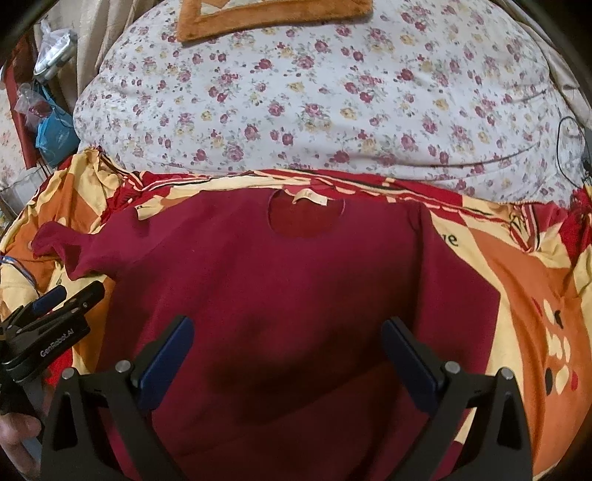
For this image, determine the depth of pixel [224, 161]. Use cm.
Approximately 39cm
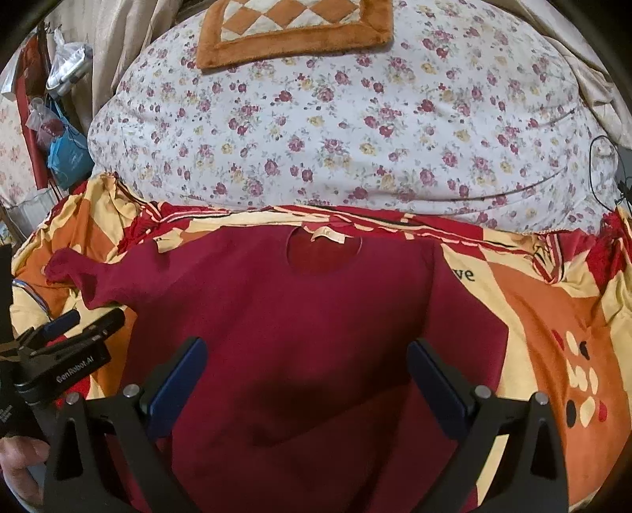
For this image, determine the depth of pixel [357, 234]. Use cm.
Approximately 34cm
